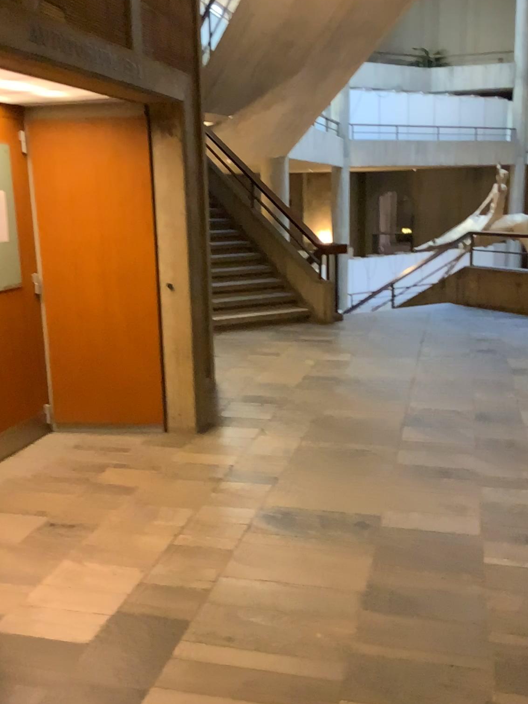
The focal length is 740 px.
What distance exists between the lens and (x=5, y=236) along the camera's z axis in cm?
445

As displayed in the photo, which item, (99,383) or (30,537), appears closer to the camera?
(30,537)

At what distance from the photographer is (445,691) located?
2321mm

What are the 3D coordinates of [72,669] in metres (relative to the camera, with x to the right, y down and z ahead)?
(-0.63, 1.05, 2.45)

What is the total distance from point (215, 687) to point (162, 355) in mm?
2698

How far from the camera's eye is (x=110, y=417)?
4936 mm

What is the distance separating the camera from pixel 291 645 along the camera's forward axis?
2.57 meters

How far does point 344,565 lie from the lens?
10.2 feet

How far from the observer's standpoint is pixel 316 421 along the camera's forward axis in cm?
493

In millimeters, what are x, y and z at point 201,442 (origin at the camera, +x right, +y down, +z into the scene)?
(-391, 565, 4632)

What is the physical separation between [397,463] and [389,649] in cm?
173

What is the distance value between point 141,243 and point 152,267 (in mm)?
167

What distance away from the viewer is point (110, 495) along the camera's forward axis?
12.6 feet

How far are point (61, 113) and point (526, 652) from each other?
3.77 m

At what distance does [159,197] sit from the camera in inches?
180

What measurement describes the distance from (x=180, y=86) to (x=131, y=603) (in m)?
3.00

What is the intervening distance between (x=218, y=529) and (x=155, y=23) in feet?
10.7

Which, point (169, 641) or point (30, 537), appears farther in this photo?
point (30, 537)

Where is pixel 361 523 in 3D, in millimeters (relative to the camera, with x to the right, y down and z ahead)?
(458, 798, 3486)

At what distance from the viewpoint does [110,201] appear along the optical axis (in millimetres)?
4610

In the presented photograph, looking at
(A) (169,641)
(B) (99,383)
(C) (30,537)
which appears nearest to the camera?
(A) (169,641)

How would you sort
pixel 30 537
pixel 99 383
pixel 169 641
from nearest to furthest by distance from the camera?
pixel 169 641, pixel 30 537, pixel 99 383
